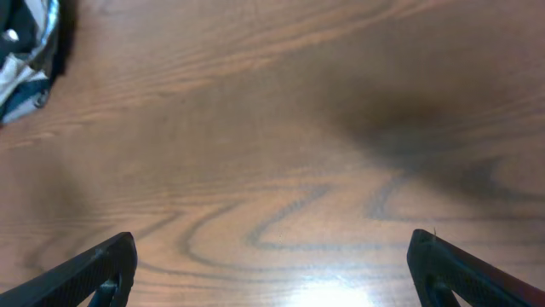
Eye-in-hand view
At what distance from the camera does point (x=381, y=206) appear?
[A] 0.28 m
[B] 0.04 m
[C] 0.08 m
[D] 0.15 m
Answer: [A] 0.28 m
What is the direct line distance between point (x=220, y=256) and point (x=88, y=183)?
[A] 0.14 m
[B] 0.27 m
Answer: [B] 0.27 m
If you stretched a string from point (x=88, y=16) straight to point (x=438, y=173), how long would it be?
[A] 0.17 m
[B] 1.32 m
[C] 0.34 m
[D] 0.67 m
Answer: [D] 0.67 m
